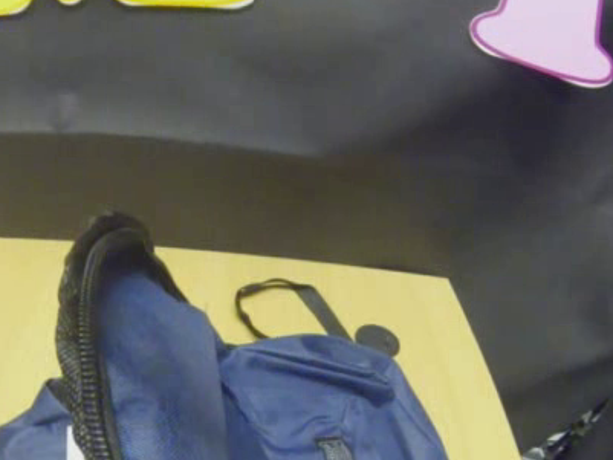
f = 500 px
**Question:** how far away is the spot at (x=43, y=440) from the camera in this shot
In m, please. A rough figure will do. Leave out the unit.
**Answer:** 0.27

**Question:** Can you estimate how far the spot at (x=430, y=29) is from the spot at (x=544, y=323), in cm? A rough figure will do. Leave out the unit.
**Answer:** 42

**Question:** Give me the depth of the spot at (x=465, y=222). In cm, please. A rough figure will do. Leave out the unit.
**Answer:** 54

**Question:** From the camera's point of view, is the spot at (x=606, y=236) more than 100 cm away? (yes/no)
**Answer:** no

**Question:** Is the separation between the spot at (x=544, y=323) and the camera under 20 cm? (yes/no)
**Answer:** no

